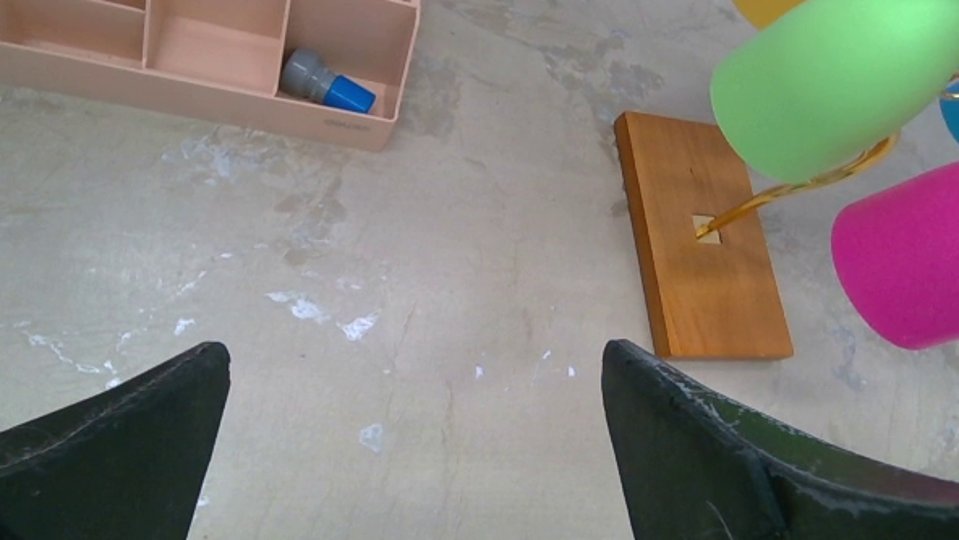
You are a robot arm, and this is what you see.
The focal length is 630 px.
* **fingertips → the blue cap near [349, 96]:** 331mm
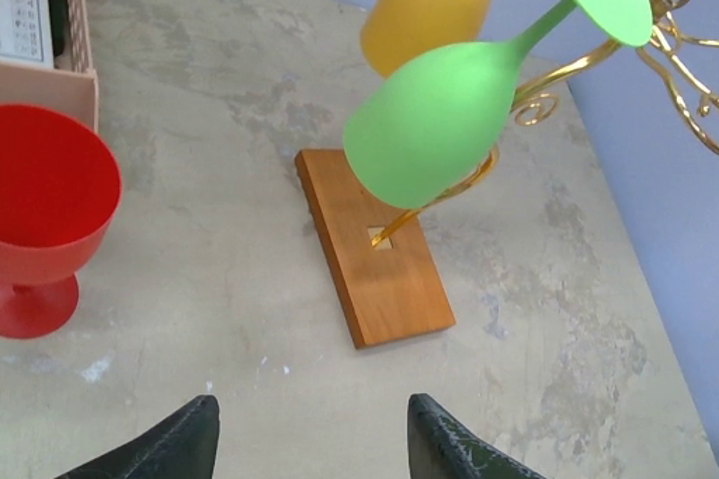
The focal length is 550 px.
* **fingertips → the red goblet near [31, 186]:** 266mm
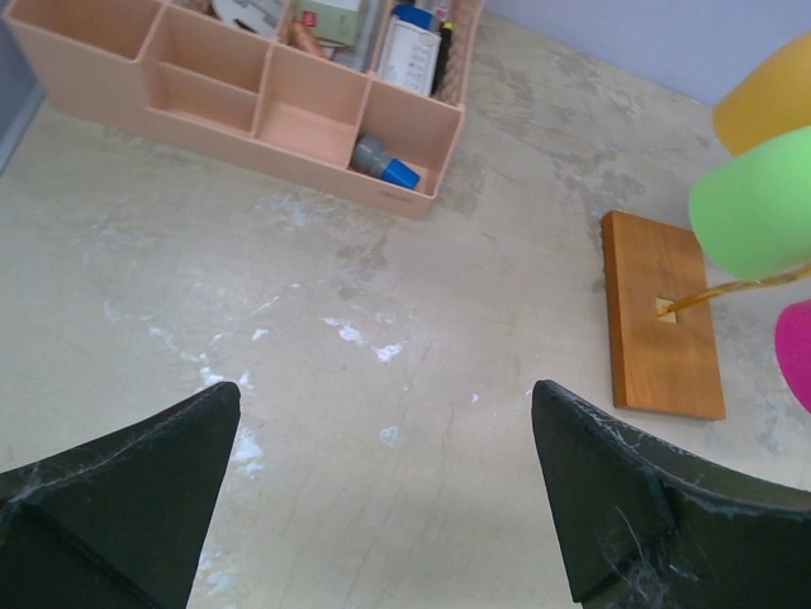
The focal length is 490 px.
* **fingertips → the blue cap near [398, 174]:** 339mm
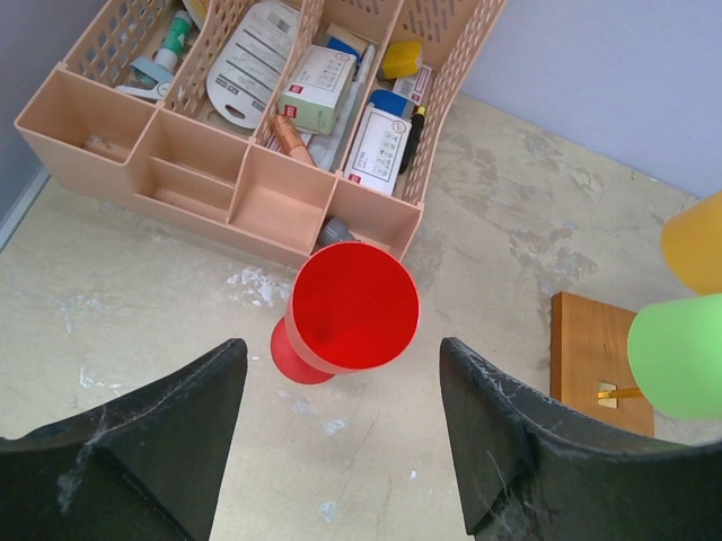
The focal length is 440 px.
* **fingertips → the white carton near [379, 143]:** 364mm
